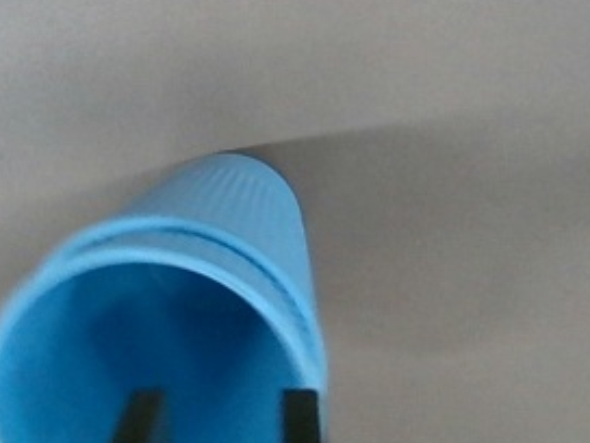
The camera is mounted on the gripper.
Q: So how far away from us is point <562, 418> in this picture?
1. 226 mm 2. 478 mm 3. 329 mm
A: 3.
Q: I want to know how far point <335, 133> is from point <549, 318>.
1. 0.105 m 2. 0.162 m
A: 1.
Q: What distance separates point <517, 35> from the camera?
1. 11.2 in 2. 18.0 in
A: 1.
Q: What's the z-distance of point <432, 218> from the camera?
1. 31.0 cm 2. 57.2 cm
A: 1.
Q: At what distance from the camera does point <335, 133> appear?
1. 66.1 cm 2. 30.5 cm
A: 2.
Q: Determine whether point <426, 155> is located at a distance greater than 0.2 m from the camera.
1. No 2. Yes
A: 2.
